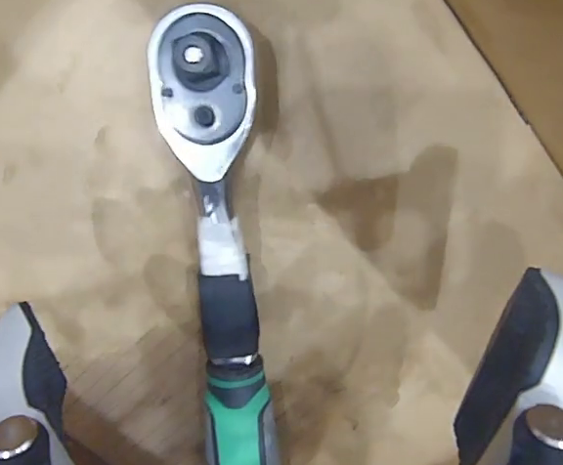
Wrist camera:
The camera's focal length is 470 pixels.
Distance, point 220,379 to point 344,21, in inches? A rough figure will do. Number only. 5
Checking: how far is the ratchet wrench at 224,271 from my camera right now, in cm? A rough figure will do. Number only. 16
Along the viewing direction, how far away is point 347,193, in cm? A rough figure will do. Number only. 17
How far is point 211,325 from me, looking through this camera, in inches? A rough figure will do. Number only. 7
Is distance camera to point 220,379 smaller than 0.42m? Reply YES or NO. YES
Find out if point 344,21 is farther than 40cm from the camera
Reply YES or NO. NO
